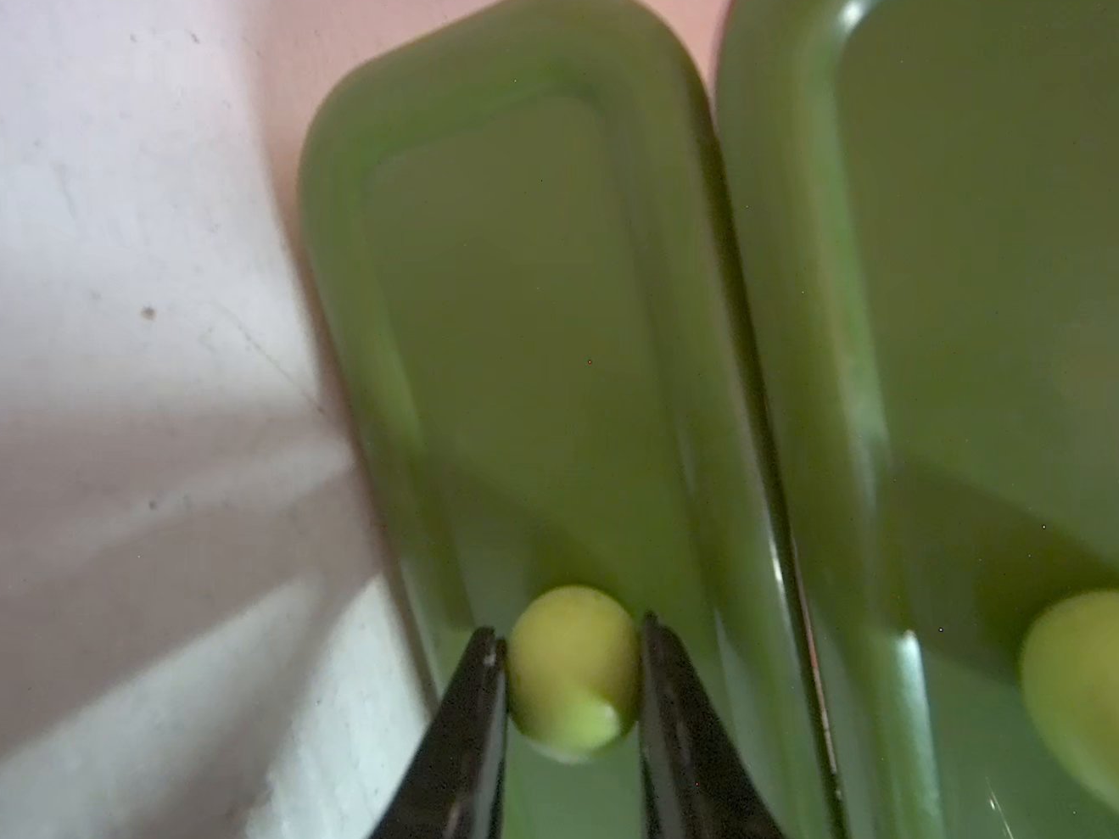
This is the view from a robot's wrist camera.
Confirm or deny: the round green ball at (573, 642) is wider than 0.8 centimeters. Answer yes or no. yes
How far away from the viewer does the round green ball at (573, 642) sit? Estimated at 8 centimeters.
